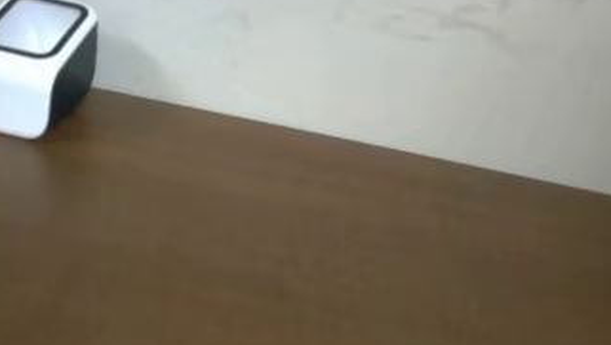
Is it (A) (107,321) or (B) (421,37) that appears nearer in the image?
(A) (107,321)

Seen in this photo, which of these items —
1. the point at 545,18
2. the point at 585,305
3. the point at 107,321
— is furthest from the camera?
the point at 545,18

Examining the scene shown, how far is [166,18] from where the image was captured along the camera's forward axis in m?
0.588

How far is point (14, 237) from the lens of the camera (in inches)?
15.02

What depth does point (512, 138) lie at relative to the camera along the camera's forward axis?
0.621 meters

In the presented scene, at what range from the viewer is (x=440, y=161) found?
632mm

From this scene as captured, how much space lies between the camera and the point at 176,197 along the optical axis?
466 mm

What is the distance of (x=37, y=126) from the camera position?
0.491 m

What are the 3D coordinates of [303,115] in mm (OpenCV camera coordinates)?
(-4, -57, 624)

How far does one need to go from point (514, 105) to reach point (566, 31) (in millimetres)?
78

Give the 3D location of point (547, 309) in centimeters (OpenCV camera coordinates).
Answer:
(16.6, 9.5, 44.0)

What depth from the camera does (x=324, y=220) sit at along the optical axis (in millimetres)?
483

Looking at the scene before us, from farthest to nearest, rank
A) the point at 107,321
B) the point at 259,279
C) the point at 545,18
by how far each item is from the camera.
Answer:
the point at 545,18, the point at 259,279, the point at 107,321

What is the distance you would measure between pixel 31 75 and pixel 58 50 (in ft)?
0.118

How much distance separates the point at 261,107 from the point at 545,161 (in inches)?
11.16

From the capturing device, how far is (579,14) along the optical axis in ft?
1.856

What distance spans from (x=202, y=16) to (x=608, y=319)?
421 mm

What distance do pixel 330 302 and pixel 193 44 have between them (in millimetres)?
316

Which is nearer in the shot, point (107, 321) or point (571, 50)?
point (107, 321)

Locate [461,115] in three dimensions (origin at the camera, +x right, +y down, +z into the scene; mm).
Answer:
(149, -55, 615)

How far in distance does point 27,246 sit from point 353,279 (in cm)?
21.4

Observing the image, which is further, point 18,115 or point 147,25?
point 147,25

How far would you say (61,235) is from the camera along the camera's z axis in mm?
394
